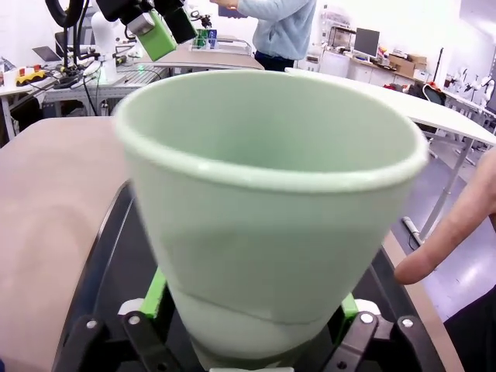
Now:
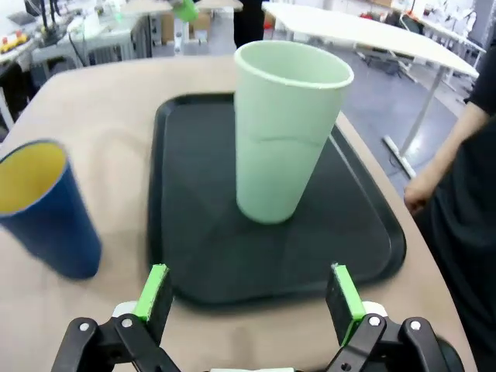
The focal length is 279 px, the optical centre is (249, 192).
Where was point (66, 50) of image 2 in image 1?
[79, 95]
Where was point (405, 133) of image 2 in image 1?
[426, 214]
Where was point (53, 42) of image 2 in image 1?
[68, 84]
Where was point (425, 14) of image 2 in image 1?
[446, 85]
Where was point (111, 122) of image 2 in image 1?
[66, 194]
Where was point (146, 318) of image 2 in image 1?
on the gripper
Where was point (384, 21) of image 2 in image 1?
[407, 92]
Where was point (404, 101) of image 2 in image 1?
[425, 177]
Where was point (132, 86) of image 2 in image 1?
[109, 148]
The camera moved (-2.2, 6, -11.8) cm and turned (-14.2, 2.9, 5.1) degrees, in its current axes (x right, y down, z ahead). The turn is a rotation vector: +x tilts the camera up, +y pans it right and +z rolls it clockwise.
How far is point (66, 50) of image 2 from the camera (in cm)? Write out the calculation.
Match in image 1: (79, 95)
Lens distortion: too large to triangulate
Depth ≈ 111.9 cm
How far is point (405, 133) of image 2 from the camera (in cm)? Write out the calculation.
Match in image 1: (426, 214)
Lens distortion: too large to triangulate
Depth ≈ 211.0 cm
